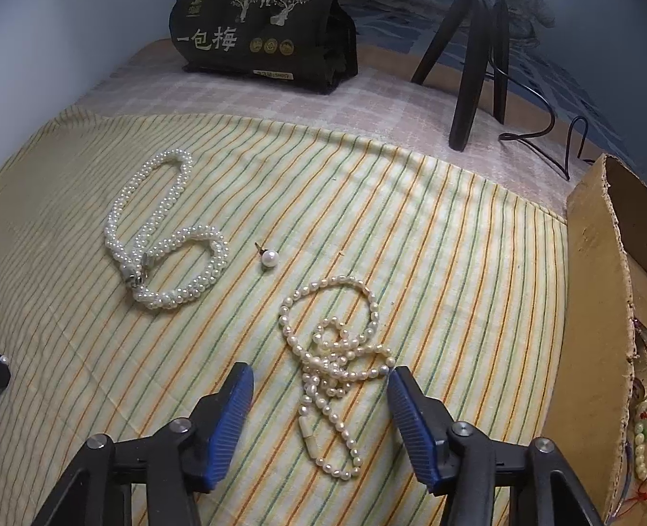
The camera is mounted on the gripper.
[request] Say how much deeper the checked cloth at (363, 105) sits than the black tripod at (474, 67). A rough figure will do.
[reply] Roughly 6 centimeters
